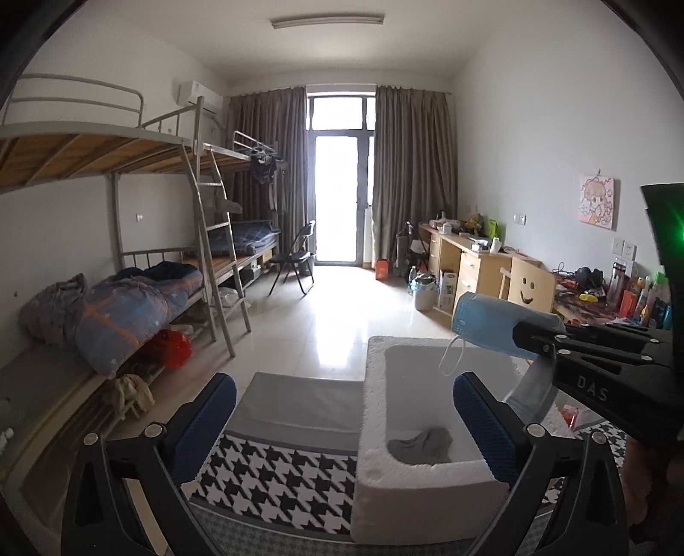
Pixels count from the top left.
Q1. From the camera's point of view, is the surface at [311, 335] or the mask at [491, 325] farther away? Format: JSON
A1. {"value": "surface at [311, 335]"}

Q2. How much distance separates the camera from the grey sock at [421, 443]? [metres] Round it. Format: JSON
A2. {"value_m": 0.3}

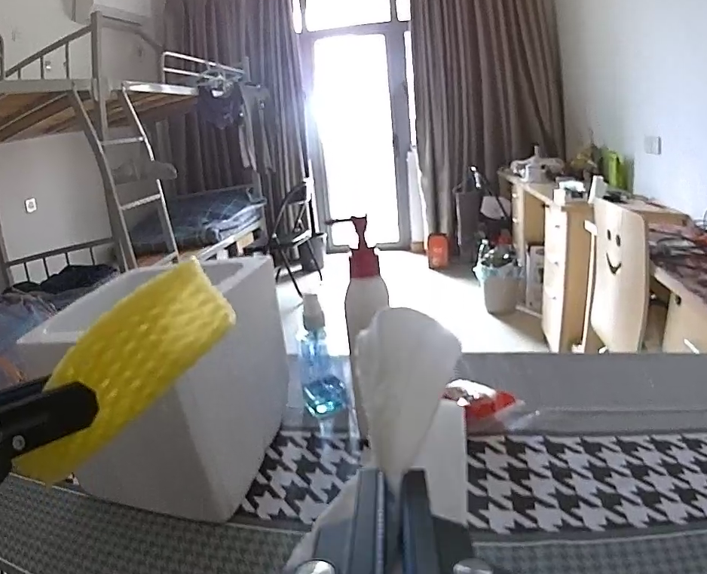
Q3. From the camera's point of view, is the white sheet at [405, 370] or the box at [209, 409] farther away? Format: JSON
A3. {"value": "box"}

Q4. How much distance separates the camera from the worktop at [654, 499]? [metres] Round it. Format: JSON
A4. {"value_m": 0.3}

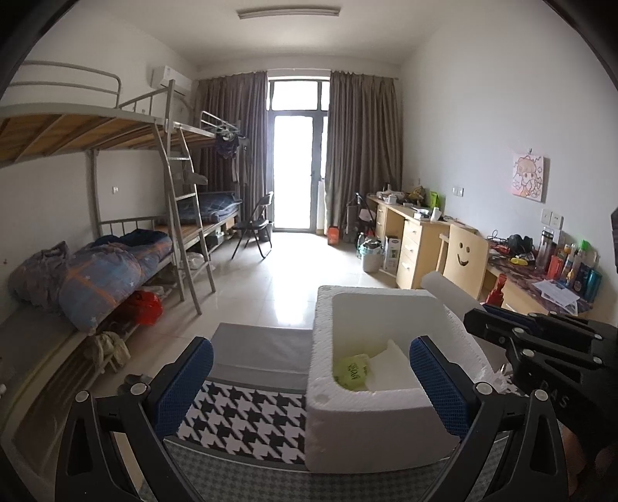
Q5. From the camera's point of view, is the surface at [381, 373] or the surface at [128, 248] farther away? Format: JSON
A5. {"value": "surface at [128, 248]"}

Q6. How much distance separates the camera from the grey mat at [262, 341]? [metres] Round it. Format: JSON
A6. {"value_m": 0.4}

